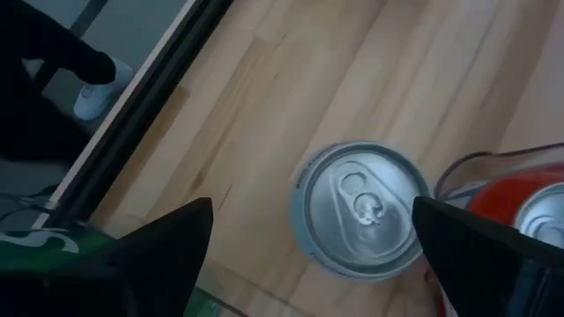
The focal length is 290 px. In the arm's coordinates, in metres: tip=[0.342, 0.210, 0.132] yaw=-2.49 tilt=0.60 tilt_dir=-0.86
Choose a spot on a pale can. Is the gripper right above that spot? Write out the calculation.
Pale can: at (360, 210)
Where the gripper would land: (309, 212)
Error right in the image ≈ 0.022 m
Error up in the image ≈ 0.001 m
Image right, in the arm's axes = (cos(yaw), sin(yaw)) = (cos(-2.49), sin(-2.49)) = (-0.795, -0.606)
Image up, in the arm's axes = (-sin(yaw), cos(yaw)) = (0.606, -0.795)
Move = error right × image right + error up × image up = 0.022 × (-0.795, -0.606) + 0.001 × (0.606, -0.795) = (-0.017, -0.014) m
New position = tip + move = (0.342, 0.210) + (-0.017, -0.014) = (0.325, 0.196) m
Distance to move = √((-0.017)² + (-0.014)²) = 0.022 m
Lined up (within 0.02 m)? 0.022 ≥ 0.02, so no
